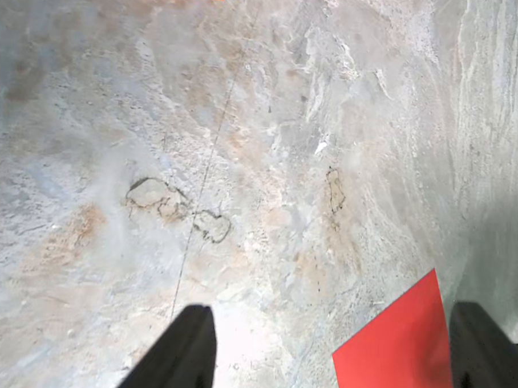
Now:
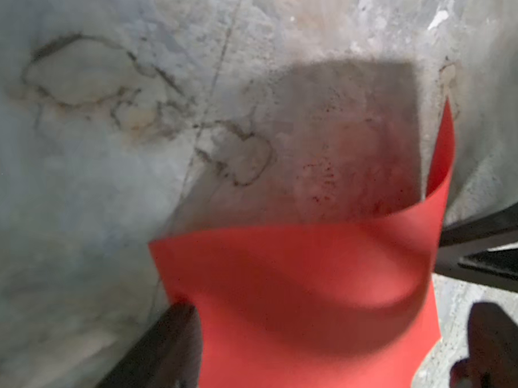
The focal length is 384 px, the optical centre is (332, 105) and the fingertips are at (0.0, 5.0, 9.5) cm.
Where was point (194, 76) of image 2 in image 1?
[192, 190]
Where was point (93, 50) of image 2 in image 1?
[151, 183]
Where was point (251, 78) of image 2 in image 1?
[218, 189]
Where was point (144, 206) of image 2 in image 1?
[170, 253]
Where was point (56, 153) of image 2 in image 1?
[136, 228]
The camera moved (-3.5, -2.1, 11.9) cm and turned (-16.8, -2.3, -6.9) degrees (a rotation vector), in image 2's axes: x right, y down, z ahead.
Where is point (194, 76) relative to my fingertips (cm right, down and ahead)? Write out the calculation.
Same point in image 1: (192, 190)
Lens distortion: small, but non-square pixels can throw off triangulation
Depth ≈ 9.1 cm
Right of the camera = (x − centre x) × depth / focal length = (194 − 332) × 9.1 / 384 = -3.3 cm
Down from the camera = (y − centre y) × depth / focal length = (76 − 105) × 9.1 / 384 = -0.7 cm
Offset = (right, down, depth) − fingertips = (-3.3, -0.7, 9.1) − (0.0, 5.0, 9.5) = (-3.3, -5.7, -0.4) cm
Between the fingers? no
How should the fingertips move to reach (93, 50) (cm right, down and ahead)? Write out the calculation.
Same point in image 1: (151, 183)
Lens distortion: small
Without the rotation = (151, 183) rotated by (16.8, 2.3, 6.9) degrees = (170, 48)
Disparity in x = 170 − 93 = 77 px
Pixels from centre = 170 − 332 = -162 px
Depth = (focal length × move right − pixels from centre × move ahead) / disparity = (384 × (-3.5) − (-162) × 11.9) / 77 = (-1344 − (-1927.8)) / 77 = 583.8 / 77 = 7.6 cm
Right of the camera = (x − centre x) × depth / focal length = (93 − 332) × 7.6 / 384 = -4.7 cm
Down from the camera = (y − centre y) × depth / focal length = (50 − 105) × 7.6 / 384 = -1.1 cm
Offset = (right, down, depth) − fingertips = (-4.7, -1.1, 7.6) − (0.0, 5.0, 9.5) = (-4.7, -6.1, -1.9) cm
Between the fingers? no
